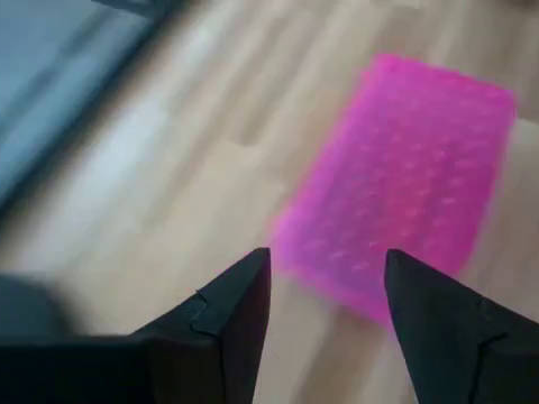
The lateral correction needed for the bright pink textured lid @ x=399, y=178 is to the right.
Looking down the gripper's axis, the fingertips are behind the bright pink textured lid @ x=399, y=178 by 6.0 in.
